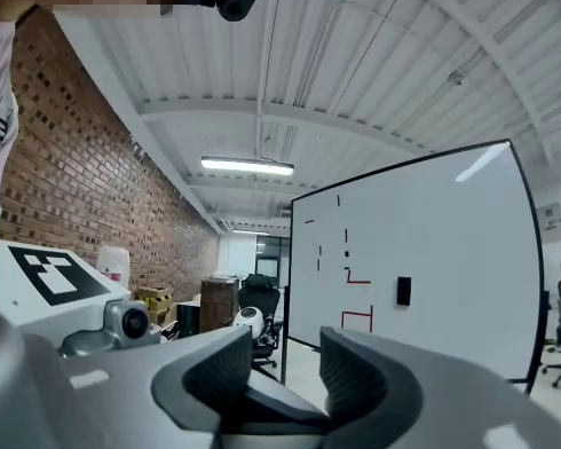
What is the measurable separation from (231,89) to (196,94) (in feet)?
1.238

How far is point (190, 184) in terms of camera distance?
304.6cm

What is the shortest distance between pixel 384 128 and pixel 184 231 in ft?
11.493

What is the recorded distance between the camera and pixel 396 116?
1.570m

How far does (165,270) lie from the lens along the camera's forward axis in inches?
90.73

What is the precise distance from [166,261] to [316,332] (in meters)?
2.494

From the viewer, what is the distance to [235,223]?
3.870 meters

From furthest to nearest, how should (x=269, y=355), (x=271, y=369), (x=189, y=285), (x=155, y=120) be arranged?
(x=189, y=285) > (x=155, y=120) > (x=271, y=369) > (x=269, y=355)

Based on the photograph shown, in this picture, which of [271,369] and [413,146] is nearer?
[271,369]

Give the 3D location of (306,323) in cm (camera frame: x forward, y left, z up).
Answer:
(85.0, -14.1, -54.3)

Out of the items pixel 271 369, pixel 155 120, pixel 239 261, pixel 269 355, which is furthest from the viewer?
pixel 239 261

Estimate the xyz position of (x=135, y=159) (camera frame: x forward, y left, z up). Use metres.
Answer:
(1.530, 1.552, 0.734)

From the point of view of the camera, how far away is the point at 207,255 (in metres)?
4.052

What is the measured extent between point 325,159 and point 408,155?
3.752 ft

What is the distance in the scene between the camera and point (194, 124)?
1893 millimetres

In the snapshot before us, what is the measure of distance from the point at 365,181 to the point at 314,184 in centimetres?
252.0

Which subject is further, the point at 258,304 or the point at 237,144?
the point at 237,144

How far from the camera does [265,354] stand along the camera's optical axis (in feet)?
4.621

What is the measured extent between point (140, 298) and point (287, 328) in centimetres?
173.1

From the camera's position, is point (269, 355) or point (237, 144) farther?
point (237, 144)

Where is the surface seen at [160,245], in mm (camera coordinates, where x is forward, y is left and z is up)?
(2204, 1723, -270)

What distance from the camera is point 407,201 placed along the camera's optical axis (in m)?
0.625

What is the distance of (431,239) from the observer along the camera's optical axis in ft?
1.715
